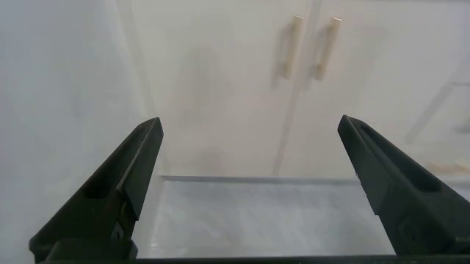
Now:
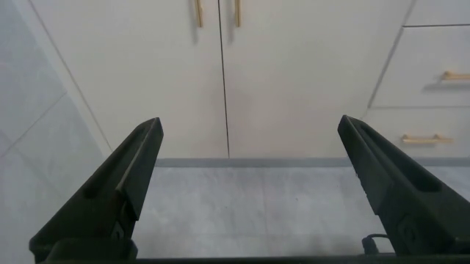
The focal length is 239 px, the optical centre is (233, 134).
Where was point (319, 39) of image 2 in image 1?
[381, 93]
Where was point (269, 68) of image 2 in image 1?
[333, 111]
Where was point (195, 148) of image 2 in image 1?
[247, 170]
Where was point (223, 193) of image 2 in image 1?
[266, 209]
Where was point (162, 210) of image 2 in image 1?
[213, 226]
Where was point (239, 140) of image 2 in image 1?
[288, 165]
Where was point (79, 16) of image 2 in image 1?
[180, 62]
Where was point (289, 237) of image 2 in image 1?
[330, 250]
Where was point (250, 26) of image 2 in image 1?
[329, 80]
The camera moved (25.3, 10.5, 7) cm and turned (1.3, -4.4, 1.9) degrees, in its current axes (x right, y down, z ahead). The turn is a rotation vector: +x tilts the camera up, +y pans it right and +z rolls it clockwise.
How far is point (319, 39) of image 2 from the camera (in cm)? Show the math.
Match in image 1: (381, 93)
Lens distortion: small
With the camera's turn undone = (381, 93) rotated by (-1.3, 4.4, -1.9) degrees = (406, 91)
Parallax in x = 406 − 319 = 87 px
Pixels from centre = 406 − 233 = 173 px
Depth = (focal length × move right − pixels from centre × move ahead) ÷ parallax = (239 × 25.3 − 173 × 7) ÷ 87 = (6046.7 − 1211) ÷ 87 = 4835.7 ÷ 87 = 55.6 cm
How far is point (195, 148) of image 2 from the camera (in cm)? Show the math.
Match in image 1: (247, 170)
Lens distortion: small
With the camera's turn undone = (247, 170) rotated by (-1.3, 4.4, -1.9) degrees = (267, 175)
Parallax in x = 267 − 195 = 72 px
Pixels from centre = 267 − 233 = 34 px
Depth = (focal length × move right − pixels from centre × move ahead) ÷ parallax = (239 × 25.3 − 34 × 7) ÷ 72 = (6046.7 − 238) ÷ 72 = 5808.7 ÷ 72 = 80.7 cm
